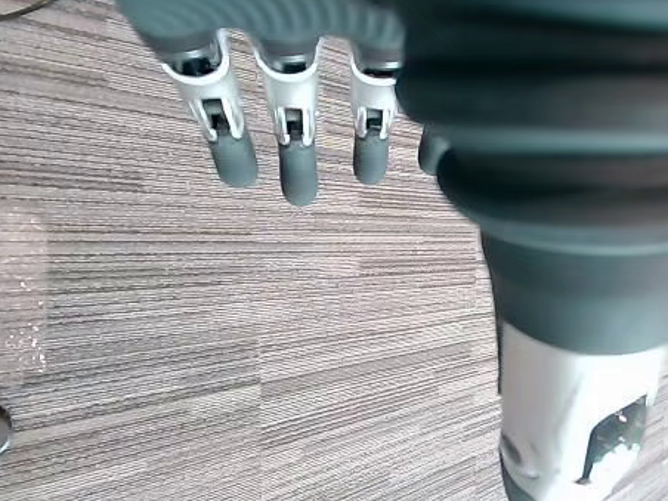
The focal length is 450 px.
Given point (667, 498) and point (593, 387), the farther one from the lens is point (667, 498).
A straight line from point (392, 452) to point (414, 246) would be 0.393 meters long.
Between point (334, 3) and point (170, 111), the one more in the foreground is point (334, 3).
